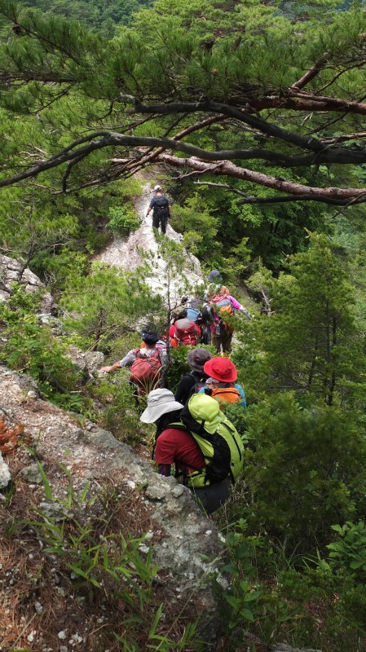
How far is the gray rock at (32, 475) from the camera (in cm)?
294.7
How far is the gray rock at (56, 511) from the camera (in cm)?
271.1
